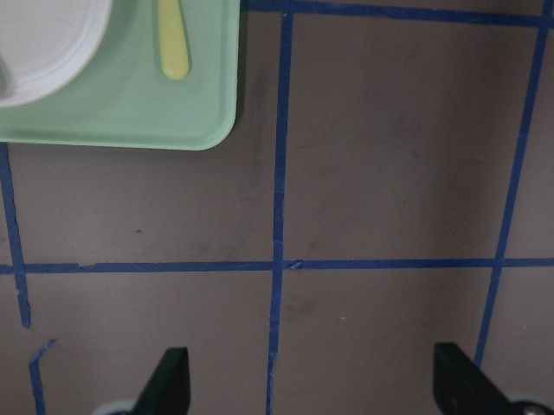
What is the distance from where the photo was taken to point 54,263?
37.6 cm

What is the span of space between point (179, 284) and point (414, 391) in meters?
0.296

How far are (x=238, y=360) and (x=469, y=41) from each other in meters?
0.383

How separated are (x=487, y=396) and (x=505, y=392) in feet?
1.506

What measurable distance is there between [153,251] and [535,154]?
385 millimetres

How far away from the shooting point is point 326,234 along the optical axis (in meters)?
0.397

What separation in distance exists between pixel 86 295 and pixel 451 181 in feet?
1.221

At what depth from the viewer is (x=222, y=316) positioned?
410mm

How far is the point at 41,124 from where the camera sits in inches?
13.39

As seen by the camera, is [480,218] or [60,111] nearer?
[60,111]

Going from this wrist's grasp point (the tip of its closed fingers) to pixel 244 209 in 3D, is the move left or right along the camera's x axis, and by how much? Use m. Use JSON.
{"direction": "left", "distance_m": 0.044}

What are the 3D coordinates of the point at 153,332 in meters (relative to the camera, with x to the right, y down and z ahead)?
(-0.126, 0.125, 0.407)

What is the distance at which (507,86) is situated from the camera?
0.374 meters

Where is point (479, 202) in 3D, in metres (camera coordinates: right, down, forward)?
(0.203, -0.006, 0.405)

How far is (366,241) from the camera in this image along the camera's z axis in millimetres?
403

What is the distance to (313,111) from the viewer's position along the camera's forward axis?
1.189 ft

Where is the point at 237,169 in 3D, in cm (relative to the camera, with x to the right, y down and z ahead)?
(-3.7, -3.7, 36.9)

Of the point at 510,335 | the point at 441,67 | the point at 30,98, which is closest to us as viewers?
the point at 30,98

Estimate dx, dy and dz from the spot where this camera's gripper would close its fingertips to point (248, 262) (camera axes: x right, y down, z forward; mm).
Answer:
(-42, -5, 236)

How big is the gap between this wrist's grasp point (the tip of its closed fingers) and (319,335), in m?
0.280

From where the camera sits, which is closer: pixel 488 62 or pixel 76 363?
pixel 488 62

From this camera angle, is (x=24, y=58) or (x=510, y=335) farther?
(x=510, y=335)

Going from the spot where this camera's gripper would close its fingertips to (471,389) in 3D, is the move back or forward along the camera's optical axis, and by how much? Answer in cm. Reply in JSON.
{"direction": "back", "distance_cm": 4.4}

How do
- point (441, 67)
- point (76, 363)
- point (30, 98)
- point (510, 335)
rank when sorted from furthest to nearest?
1. point (510, 335)
2. point (76, 363)
3. point (441, 67)
4. point (30, 98)

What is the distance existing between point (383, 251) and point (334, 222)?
0.062 m

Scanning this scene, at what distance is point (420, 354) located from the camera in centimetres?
44.9

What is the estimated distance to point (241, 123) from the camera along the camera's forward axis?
35.8 centimetres
